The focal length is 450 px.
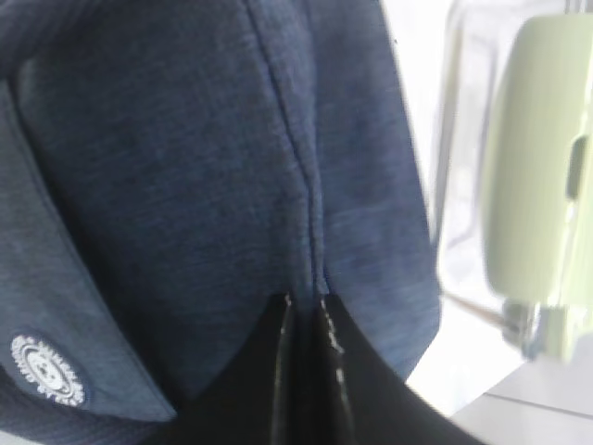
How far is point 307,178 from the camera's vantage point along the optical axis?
0.109 metres

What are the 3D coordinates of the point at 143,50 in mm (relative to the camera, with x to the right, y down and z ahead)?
(-37, -38, 111)

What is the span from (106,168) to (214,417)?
0.077m

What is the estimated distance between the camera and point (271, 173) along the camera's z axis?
11.1cm

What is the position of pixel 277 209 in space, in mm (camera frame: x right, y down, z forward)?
(-5, 1, 112)

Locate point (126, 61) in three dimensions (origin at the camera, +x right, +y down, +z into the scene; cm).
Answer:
(-4.2, -3.6, 11.2)

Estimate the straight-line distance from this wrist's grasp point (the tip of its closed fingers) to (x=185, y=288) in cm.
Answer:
3.4

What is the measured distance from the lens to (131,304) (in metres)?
0.128

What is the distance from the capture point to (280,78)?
0.348ft

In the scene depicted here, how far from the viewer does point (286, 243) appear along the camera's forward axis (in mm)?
112

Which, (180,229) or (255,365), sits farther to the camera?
(180,229)

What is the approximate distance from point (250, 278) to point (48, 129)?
6.5cm

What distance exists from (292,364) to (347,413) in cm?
1.7

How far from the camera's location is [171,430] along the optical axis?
64 millimetres

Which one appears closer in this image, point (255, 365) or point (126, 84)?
point (255, 365)

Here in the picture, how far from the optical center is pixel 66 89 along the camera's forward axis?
11.6 cm

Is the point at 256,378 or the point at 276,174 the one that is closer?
the point at 256,378

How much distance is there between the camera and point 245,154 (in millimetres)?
112

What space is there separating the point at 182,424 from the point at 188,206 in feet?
0.201

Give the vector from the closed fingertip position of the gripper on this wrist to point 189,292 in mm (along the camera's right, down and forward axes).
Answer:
(-31, -9, 2)

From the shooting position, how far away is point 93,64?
114 mm

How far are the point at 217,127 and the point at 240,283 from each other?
0.040m

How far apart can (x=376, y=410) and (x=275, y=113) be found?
68 millimetres
